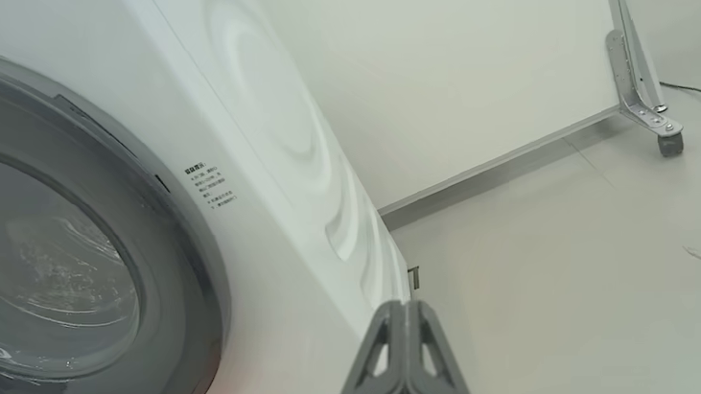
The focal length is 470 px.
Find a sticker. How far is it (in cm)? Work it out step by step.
Position in the image: (205, 175)
Endpoints: (198, 163), (223, 206)
Size in the image = sqrt((223 - 198)^2 + (206 - 163)^2) = 50 px
Real size ≈ 4.2 cm
Depth = focal length * real size / size in the image = 470 * 4.2 / 50 = 39.5 cm
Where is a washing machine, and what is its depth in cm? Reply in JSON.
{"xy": [85, 252], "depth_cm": 49.0}
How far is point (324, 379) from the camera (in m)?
0.554
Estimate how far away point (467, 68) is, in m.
0.891
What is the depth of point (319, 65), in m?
0.861
